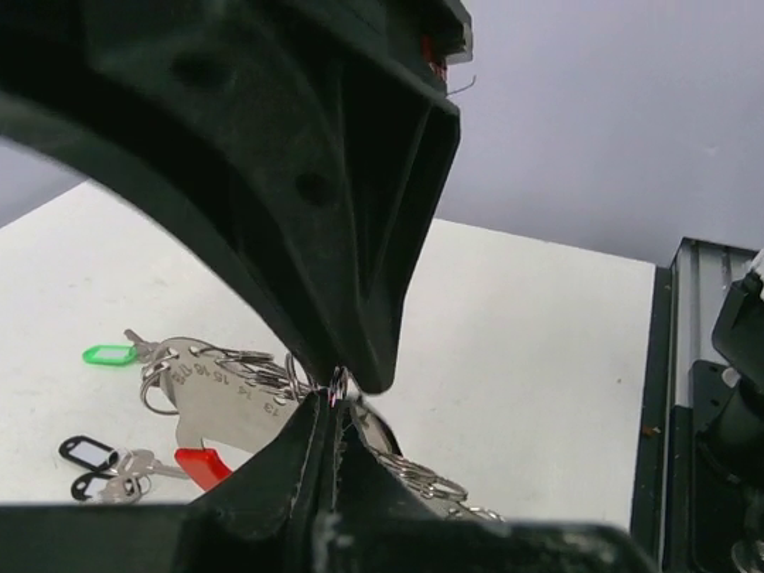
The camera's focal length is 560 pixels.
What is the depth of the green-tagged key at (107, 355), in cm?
49.8
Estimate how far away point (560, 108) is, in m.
0.570
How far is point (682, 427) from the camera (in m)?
0.405
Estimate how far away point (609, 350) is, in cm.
47.6
